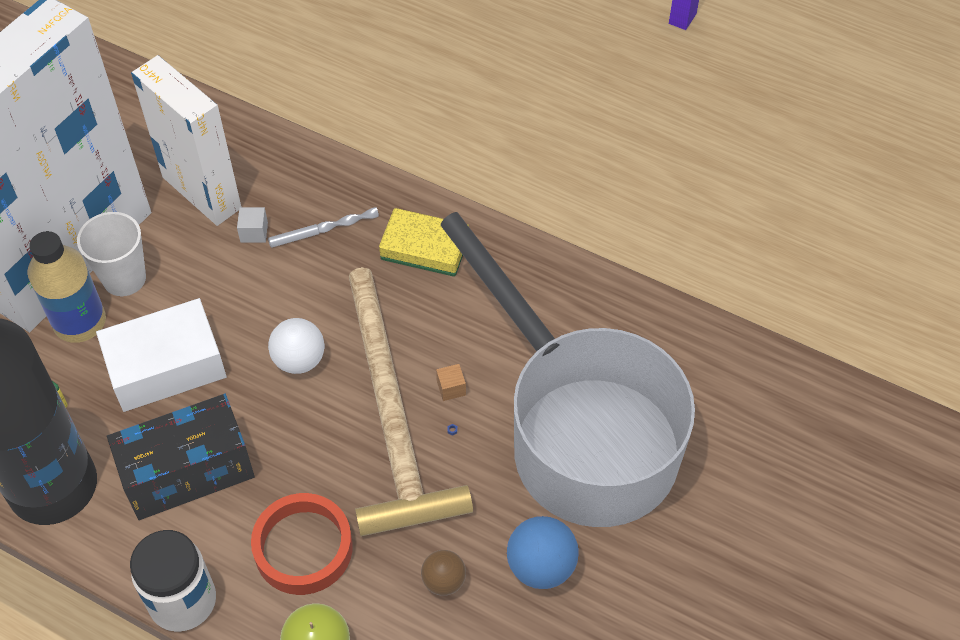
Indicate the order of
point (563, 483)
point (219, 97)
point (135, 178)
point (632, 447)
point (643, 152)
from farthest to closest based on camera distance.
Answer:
point (643, 152) > point (219, 97) > point (135, 178) > point (632, 447) > point (563, 483)

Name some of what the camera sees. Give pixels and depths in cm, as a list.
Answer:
- hammer (395,430): 136.7 cm
- ball (542,552): 125.6 cm

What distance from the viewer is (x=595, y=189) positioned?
7.915 feet

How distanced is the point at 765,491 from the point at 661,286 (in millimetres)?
257

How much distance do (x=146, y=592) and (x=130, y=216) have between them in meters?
0.424

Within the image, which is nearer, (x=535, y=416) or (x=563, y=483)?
(x=563, y=483)

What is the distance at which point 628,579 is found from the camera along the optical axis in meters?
1.310

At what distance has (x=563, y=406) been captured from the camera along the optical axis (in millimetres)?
1406

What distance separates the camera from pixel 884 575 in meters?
1.312

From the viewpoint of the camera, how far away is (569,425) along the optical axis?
4.575 ft

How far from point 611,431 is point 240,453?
367 millimetres

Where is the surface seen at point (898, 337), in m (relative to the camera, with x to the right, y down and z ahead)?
(0.678, 0.028, 2.249)

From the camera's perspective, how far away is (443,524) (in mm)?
1340

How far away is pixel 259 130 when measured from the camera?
1.609 meters

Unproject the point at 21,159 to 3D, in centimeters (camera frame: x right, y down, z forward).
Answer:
(-43.3, -15.1, 130.9)

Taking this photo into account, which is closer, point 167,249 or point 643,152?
point 167,249

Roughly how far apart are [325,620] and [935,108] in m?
1.732

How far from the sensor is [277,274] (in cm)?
149.9
